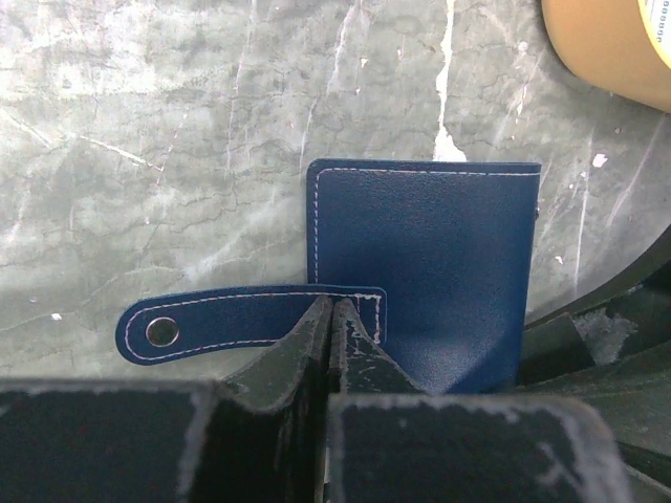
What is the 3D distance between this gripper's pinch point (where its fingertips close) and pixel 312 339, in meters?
0.044

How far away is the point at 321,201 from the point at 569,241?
122mm

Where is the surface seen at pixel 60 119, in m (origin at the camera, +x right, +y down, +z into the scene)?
(-0.073, -0.035, 0.122)

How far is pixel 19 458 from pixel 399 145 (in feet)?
0.474

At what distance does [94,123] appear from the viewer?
0.125 metres

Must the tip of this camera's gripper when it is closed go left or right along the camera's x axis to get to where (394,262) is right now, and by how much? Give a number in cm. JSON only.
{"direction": "right", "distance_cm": 2.0}

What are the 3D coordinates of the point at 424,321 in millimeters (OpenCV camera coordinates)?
(30, 23, 151)

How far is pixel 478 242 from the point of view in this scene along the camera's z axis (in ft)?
0.480

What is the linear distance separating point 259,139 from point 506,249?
88 mm

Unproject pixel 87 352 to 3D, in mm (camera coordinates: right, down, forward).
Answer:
(-75, 31, 139)

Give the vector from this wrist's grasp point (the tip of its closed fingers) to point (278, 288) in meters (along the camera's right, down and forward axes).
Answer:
(-0.018, -0.006, 0.001)

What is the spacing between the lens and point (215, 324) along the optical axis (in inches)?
5.71

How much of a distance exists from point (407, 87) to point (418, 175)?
0.035m

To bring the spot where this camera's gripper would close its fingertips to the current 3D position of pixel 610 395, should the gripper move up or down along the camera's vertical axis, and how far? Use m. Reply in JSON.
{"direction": "down", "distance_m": 0.022}

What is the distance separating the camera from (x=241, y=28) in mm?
132

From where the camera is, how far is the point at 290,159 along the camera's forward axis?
14.7 centimetres

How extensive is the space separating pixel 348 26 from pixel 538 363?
0.140m

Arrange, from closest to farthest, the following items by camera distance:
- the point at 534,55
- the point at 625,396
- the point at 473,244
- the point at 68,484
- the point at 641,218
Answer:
the point at 68,484
the point at 625,396
the point at 473,244
the point at 534,55
the point at 641,218

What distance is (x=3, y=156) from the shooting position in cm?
12.0

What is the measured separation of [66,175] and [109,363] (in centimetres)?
5.8

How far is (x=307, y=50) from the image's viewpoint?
140mm

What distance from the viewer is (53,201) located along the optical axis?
4.97 inches

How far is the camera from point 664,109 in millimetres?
182

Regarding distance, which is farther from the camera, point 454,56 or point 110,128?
point 454,56

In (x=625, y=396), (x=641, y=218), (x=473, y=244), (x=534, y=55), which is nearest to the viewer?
(x=625, y=396)

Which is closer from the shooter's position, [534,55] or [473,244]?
[473,244]

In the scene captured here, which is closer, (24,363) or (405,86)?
(24,363)
